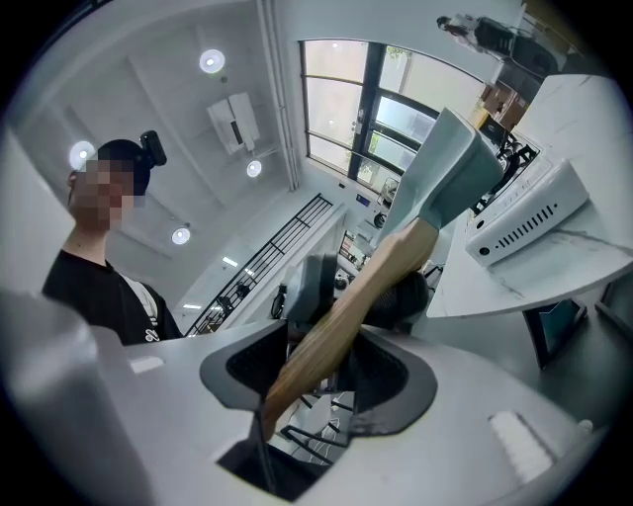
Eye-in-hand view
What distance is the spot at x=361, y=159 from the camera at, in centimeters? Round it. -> Its depth is about 360 cm.
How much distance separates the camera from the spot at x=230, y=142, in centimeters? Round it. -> The camera is 296 cm from the spot at x=230, y=142.
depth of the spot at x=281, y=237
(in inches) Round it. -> I'd estimate 200 in.
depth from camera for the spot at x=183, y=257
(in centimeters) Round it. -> I'd say 479 cm.
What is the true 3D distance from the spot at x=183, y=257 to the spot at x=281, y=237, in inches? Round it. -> approx 165 in
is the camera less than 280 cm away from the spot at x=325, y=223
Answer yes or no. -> no
